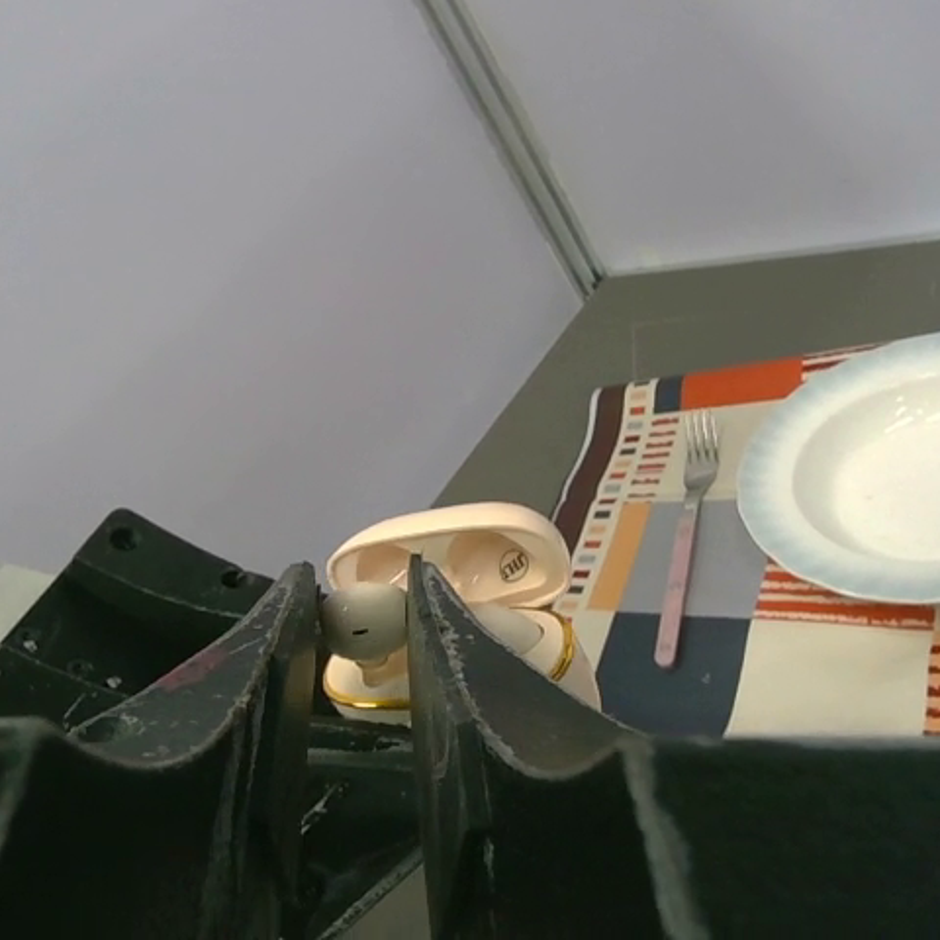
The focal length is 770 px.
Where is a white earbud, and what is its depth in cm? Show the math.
Position in the image: (369, 617)
Edges: (364, 584), (364, 666)
Apparent size = 666 − 584 = 82 px
Actual size ≈ 1.5 cm
Depth = focal length × actual size / apparent size = 770 × 1.5 / 82 = 14.1 cm
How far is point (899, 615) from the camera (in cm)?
41.2
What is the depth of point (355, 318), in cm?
74.3
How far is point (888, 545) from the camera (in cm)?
43.2
